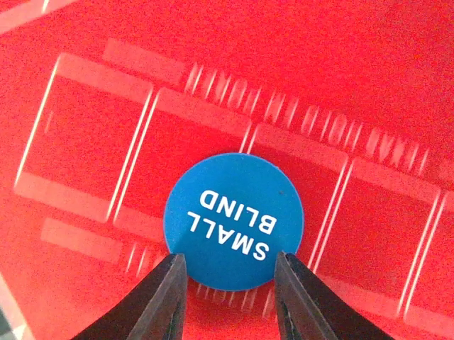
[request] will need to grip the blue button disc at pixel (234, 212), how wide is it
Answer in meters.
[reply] 0.04
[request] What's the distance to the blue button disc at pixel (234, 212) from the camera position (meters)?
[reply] 0.09
